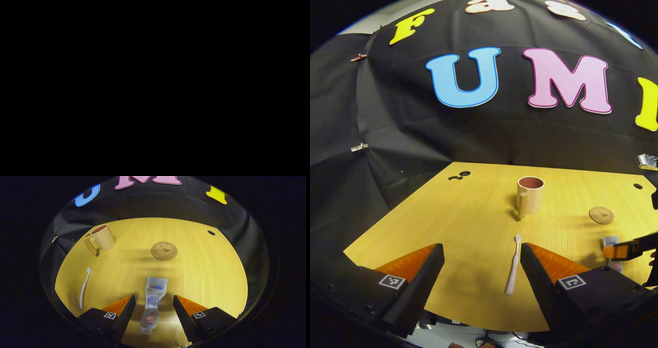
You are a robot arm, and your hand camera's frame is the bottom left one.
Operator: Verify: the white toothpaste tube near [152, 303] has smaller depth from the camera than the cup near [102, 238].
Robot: Yes
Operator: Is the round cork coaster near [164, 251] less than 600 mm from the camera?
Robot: Yes
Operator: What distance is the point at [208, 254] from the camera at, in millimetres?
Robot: 244 mm
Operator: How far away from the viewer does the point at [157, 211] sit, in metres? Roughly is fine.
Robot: 0.39 m
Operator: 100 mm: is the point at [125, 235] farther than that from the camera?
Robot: Yes
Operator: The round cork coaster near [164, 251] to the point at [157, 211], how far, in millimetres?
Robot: 368 mm
